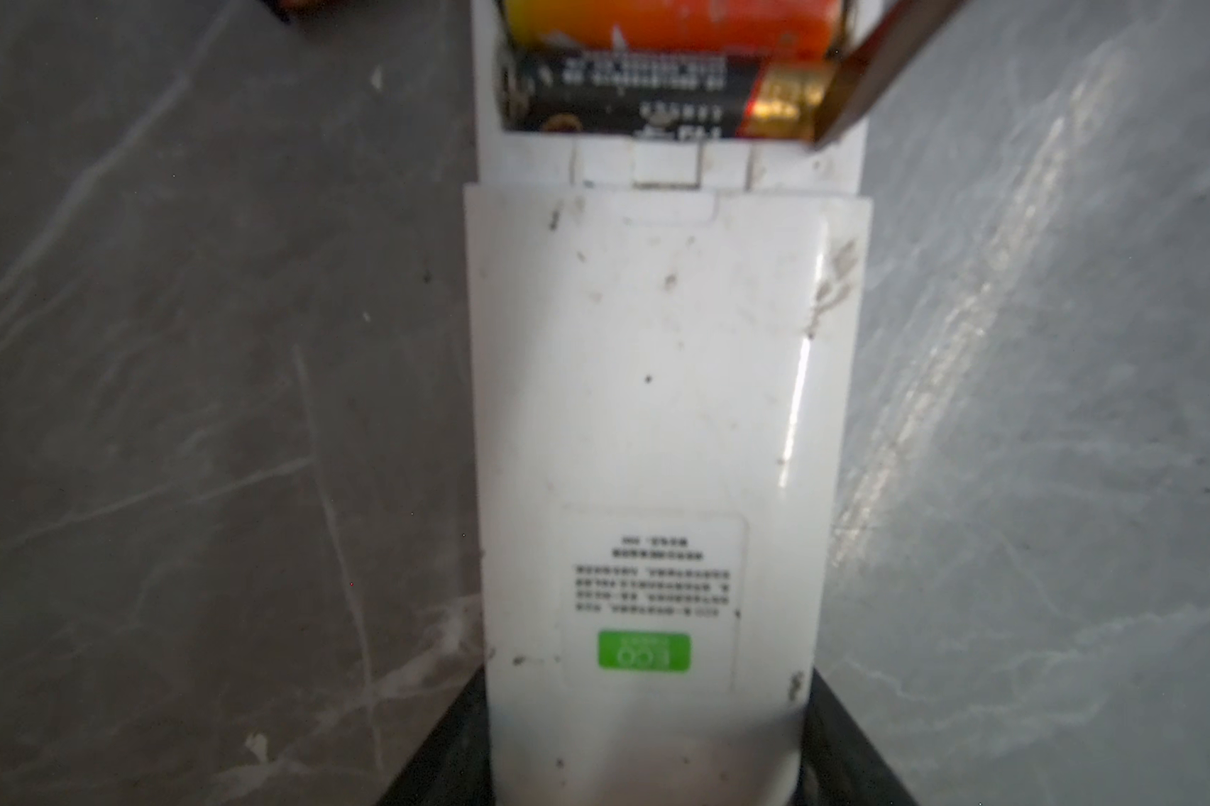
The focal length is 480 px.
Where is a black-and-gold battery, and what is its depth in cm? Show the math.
Position in the image: (649, 96)
Endpoints: (501, 92), (821, 100)
Apparent span = √((821 − 501)² + (100 − 92)²) = 320 px
True span ≈ 4.3 cm
Distance = focal length × true span / apparent span = 480 × 4.3 / 320 = 6.5 cm
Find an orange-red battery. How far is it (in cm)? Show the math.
Position in the image: (754, 28)
Endpoints: (509, 29), (846, 29)
Apparent span = 846 − 509 = 337 px
True span ≈ 4.4 cm
Distance = focal length × true span / apparent span = 480 × 4.4 / 337 = 6.3 cm
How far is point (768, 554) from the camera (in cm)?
7.3
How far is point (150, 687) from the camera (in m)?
0.11
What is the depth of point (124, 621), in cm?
10.7
